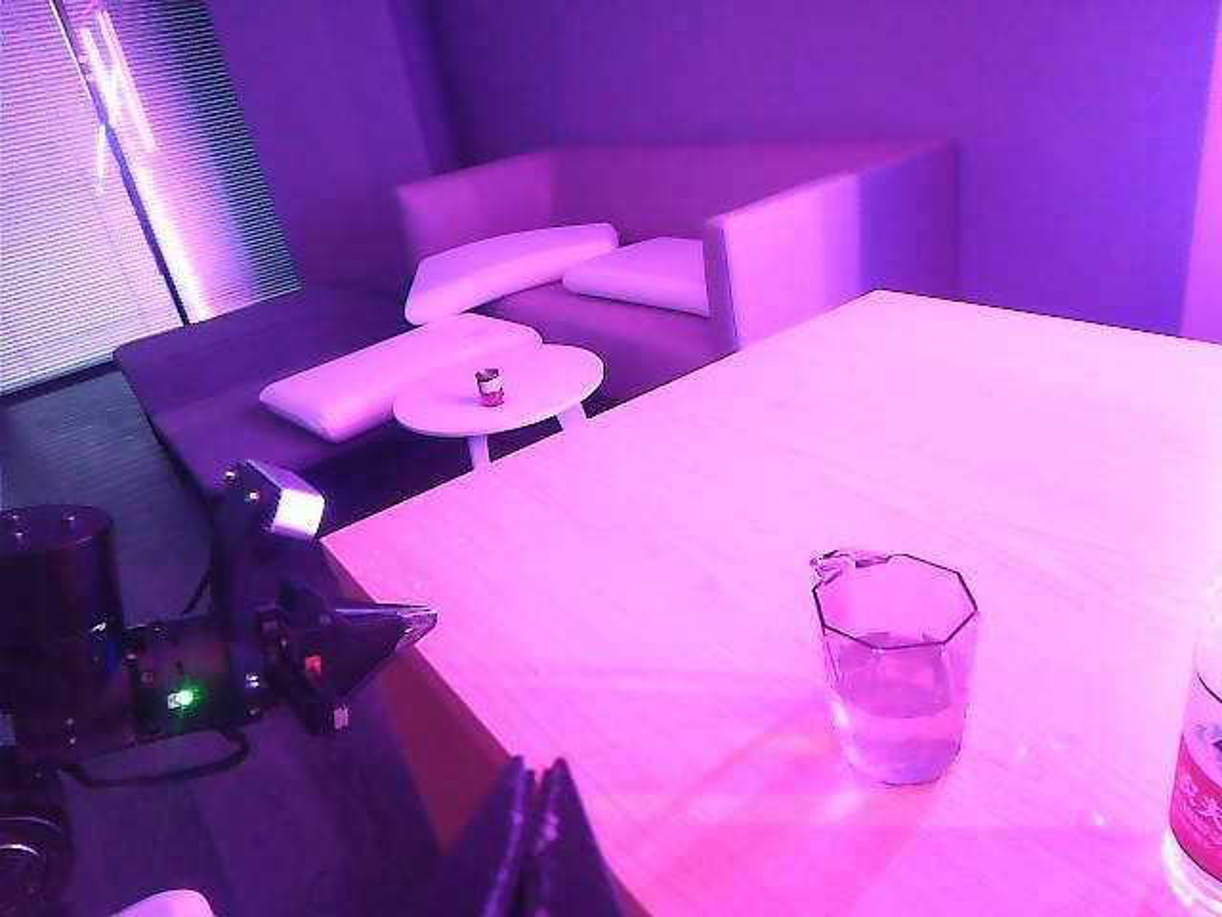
Length of the mug at pixel <896, 669>? Tell me briefly. Answer: around 4.8 in
Measure the width of the mug at pixel <896, 669> from the image. Tell me briefly. Answer: Around 2.8 in, I'd say.
What distance separates the mug at pixel <896, 669> from the camera? Answer in a sentence. Answer: The depth is 16.5 in.
